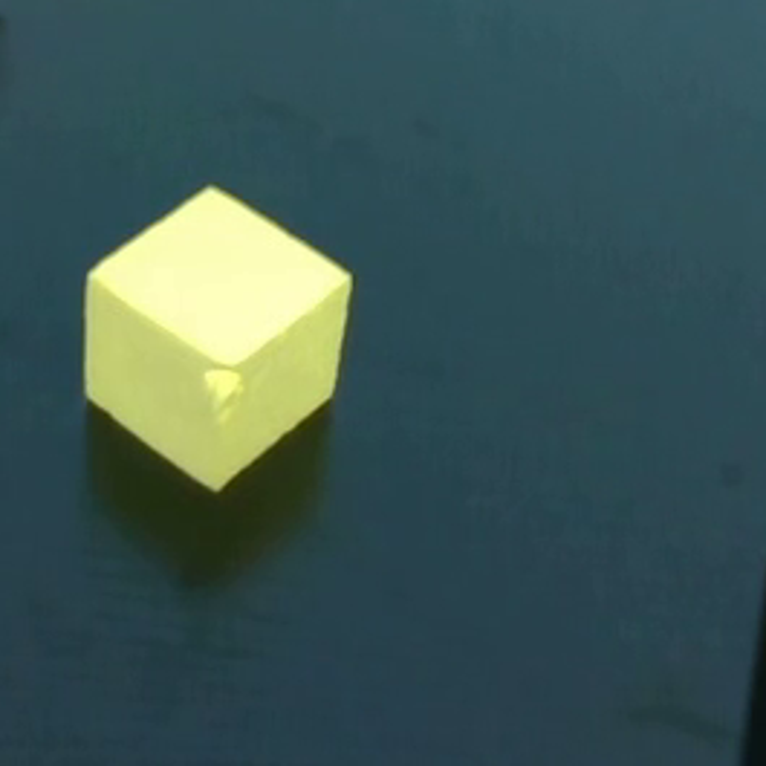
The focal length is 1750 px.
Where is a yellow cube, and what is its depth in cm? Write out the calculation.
Pixel: (218, 313)
Endpoints: (138, 435), (284, 233)
Size in the image = √((284 - 138)² + (435 - 233)²) = 249 px
Physical size ≈ 4.8 cm
Depth = focal length · physical size / size in the image = 1750 · 4.8 / 249 = 33.7 cm
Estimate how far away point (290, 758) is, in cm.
29.3
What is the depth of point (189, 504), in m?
0.332
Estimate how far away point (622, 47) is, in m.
0.451
